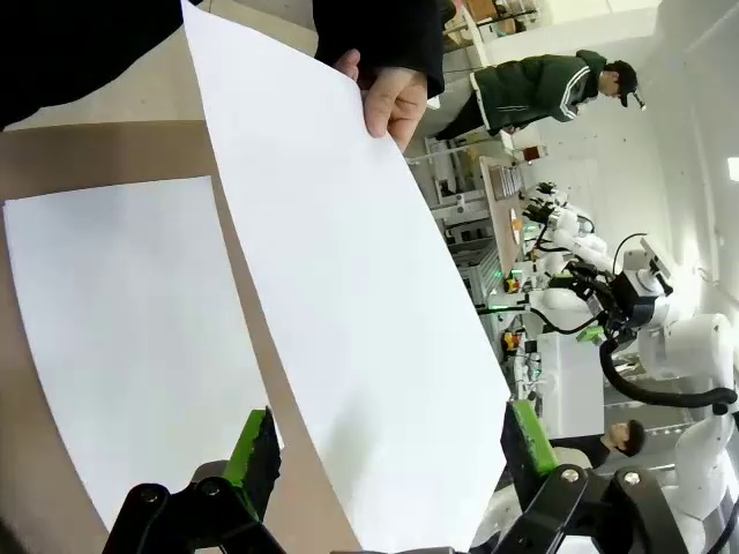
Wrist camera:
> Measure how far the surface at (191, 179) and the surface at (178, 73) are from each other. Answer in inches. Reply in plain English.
They're about 55 in apart.
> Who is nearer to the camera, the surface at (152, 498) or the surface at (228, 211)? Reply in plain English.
The surface at (152, 498), by the look of it.
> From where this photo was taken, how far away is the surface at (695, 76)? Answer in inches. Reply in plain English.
It's about 98 in away.
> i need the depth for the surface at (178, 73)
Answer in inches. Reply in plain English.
55 in from the camera.
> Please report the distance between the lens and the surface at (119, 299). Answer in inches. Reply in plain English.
11 in.
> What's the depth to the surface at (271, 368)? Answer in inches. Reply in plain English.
Looks like 17 in.
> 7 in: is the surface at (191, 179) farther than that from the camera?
Yes.
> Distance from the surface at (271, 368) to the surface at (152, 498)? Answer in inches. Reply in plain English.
About 14 in, straight-line.
